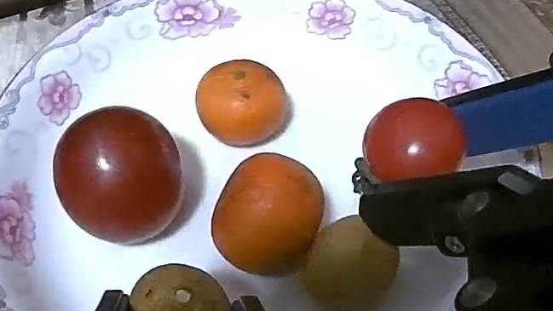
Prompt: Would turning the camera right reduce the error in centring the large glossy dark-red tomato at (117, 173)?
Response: No.

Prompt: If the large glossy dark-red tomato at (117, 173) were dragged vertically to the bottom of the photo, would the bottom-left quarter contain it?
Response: Yes.

